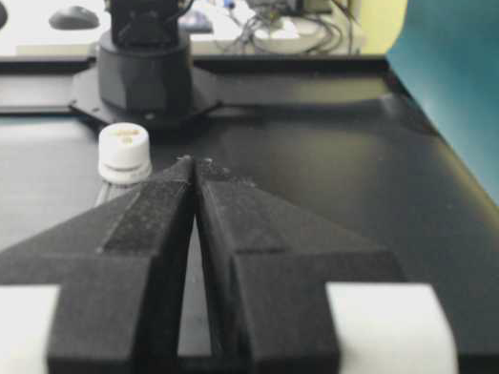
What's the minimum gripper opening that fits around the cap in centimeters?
about 3.2 centimetres

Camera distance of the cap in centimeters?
about 37.9 centimetres

